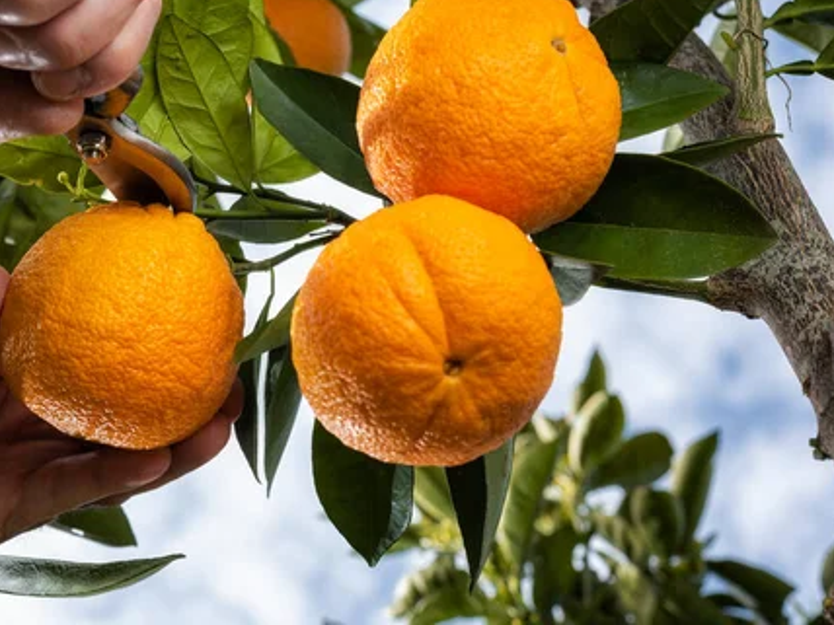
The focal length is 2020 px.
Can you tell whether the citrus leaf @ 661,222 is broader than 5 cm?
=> no
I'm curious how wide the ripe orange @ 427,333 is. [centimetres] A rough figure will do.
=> 8
